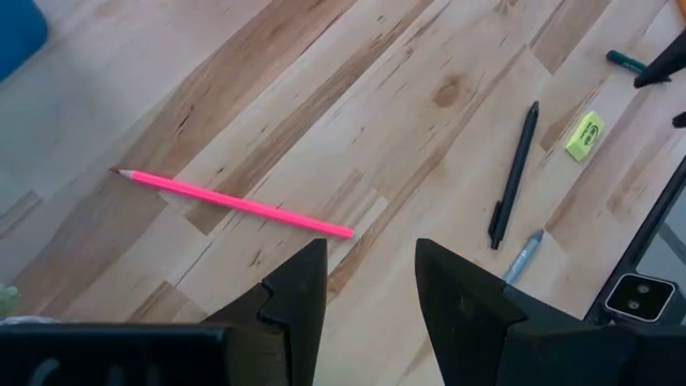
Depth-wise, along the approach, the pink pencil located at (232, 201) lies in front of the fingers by 138 mm.
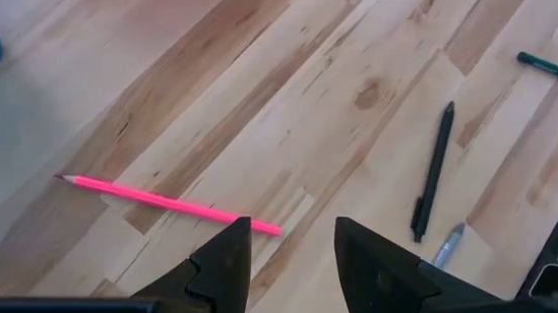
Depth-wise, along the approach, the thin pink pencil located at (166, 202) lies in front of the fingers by 136 mm.
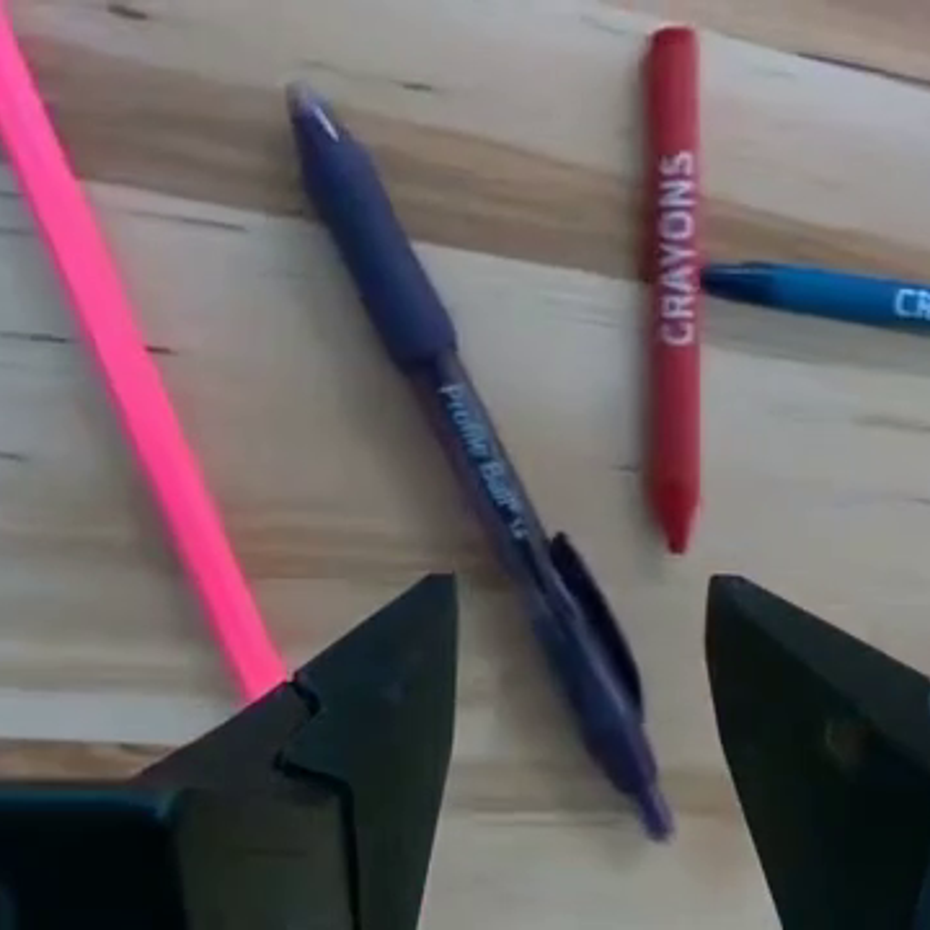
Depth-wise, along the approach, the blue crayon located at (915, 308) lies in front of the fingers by 59 mm.
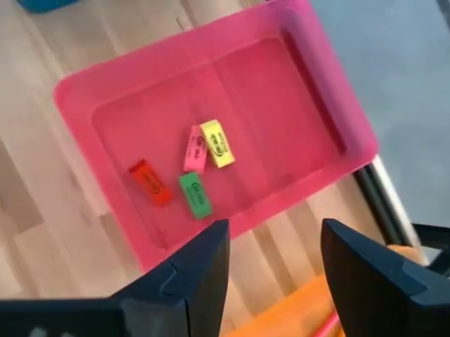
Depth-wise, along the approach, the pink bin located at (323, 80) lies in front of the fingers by 269 mm.
